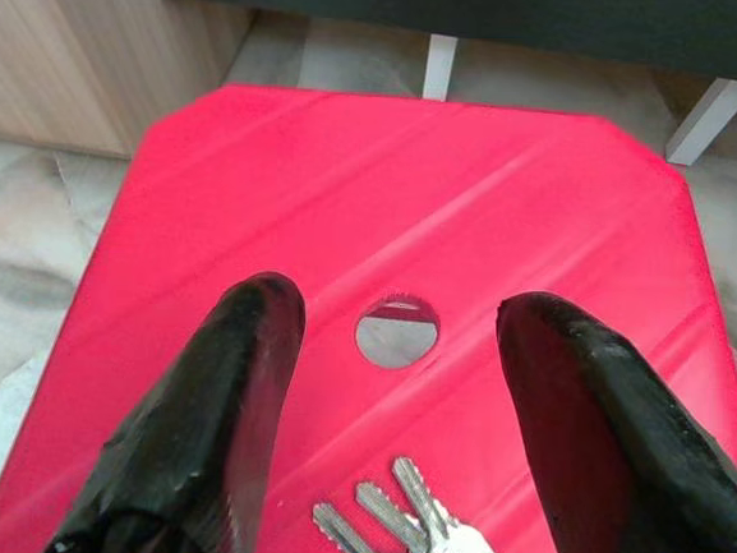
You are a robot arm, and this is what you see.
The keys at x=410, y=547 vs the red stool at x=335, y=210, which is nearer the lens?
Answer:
The keys
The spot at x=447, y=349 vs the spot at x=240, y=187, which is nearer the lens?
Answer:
The spot at x=447, y=349
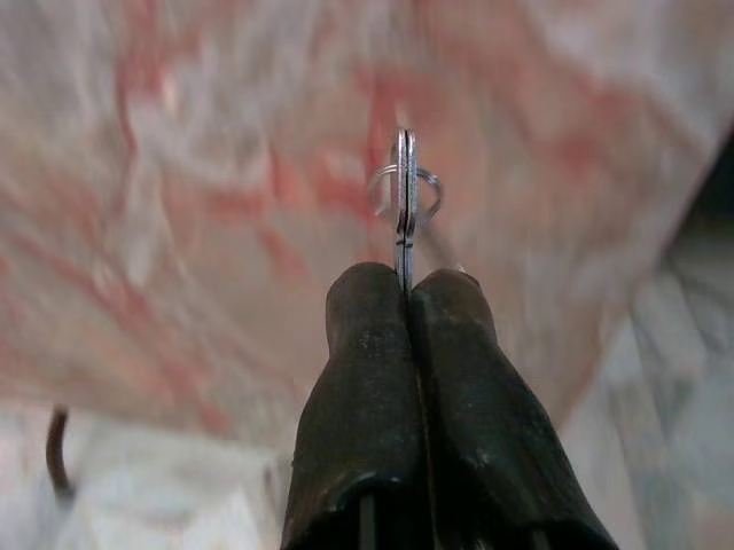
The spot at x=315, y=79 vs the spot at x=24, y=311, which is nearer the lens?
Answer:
The spot at x=315, y=79
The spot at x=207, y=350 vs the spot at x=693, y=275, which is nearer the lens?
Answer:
The spot at x=207, y=350
